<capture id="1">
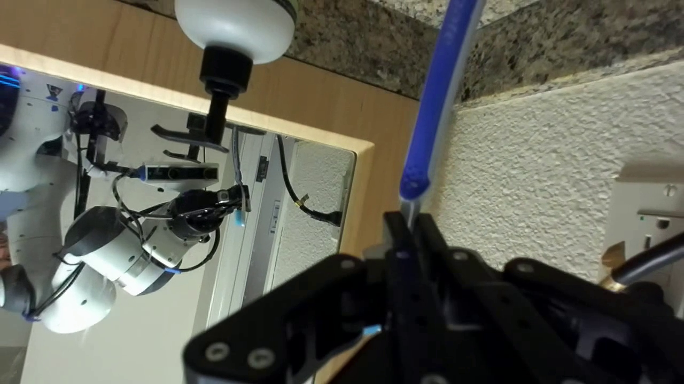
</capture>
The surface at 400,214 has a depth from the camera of 163 mm.
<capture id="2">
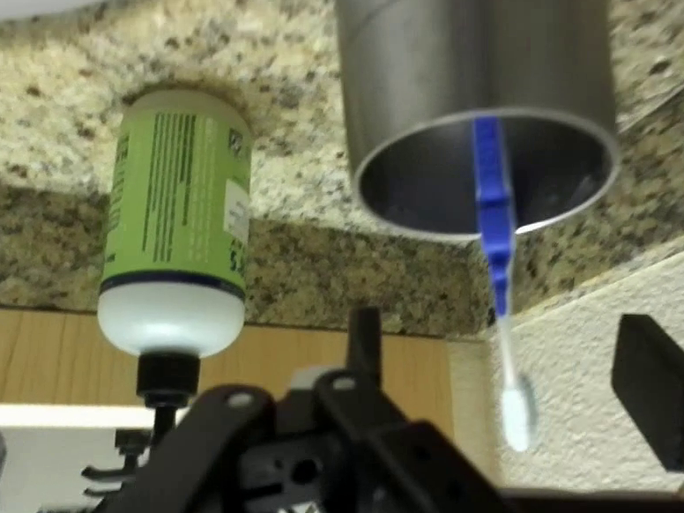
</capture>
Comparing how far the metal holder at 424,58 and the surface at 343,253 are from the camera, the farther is the surface at 343,253.
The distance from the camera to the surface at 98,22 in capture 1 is 289 mm.
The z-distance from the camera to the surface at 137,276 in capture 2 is 288 mm.
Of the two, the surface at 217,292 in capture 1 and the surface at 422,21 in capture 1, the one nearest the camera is the surface at 422,21 in capture 1.
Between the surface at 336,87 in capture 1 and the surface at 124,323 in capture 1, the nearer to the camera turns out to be the surface at 336,87 in capture 1.
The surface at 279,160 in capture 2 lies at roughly 391 mm from the camera.
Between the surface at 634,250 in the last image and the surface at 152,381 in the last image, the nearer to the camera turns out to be the surface at 152,381 in the last image.
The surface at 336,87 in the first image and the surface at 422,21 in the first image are 117 mm apart.
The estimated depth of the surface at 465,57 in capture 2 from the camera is 169 mm.
